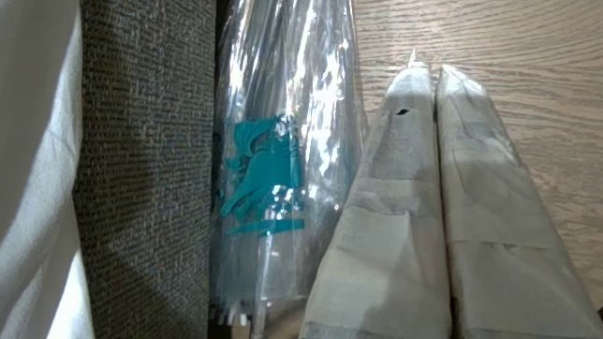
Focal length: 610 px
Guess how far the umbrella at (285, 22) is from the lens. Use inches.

Approximately 21.5 inches

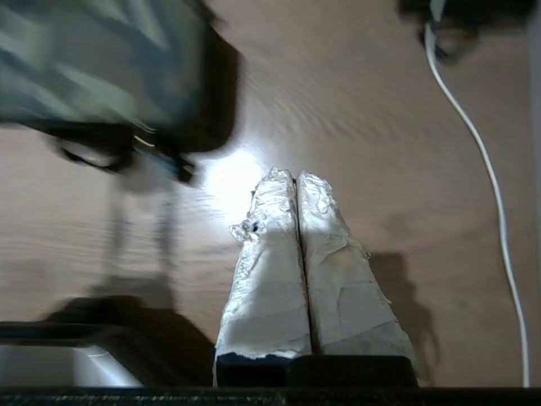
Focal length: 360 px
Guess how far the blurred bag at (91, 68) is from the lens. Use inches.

Approximately 18.7 inches

